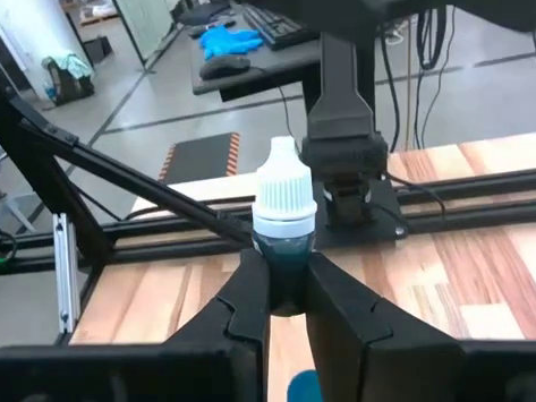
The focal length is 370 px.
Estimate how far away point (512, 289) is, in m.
0.37
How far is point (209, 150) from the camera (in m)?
2.45
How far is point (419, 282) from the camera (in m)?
0.40
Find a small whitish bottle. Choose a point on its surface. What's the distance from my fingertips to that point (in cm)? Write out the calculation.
Where the fingertips would meet: pixel (284, 264), depth ~ 10.9 cm
Small whitish bottle: pixel (284, 205), depth ~ 9.3 cm
Forward = object depth - fingertip depth = 9.3 - 10.9 = -1.6 cm
Right of the fingertips ~ -0.2 cm
Down from the fingertips ~ -1.8 cm
Straight-line distance = sqrt(forward**2 + right**2 + down**2) = sqrt((-1.6)**2 + (-0.2)**2 + (-1.8)**2) = 2.4 cm
